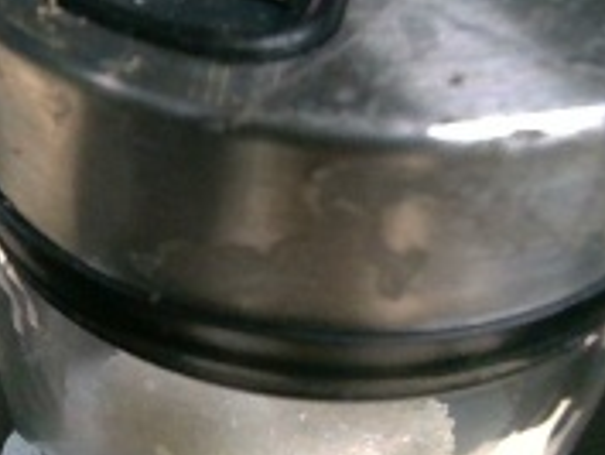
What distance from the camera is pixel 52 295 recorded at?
56 millimetres

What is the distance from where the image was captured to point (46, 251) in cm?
5.4

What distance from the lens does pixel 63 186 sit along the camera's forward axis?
1.93 inches

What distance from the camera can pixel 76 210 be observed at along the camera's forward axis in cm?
5.0

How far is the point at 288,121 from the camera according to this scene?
4.2cm
